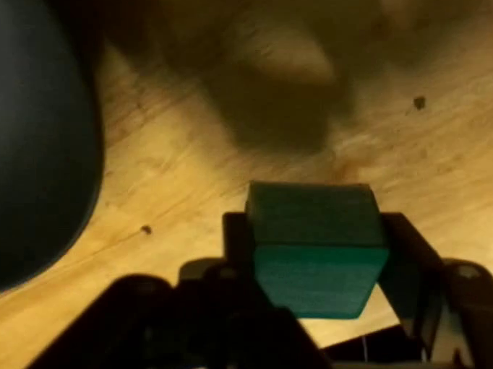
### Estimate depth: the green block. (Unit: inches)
6.0 inches

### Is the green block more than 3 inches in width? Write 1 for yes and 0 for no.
0

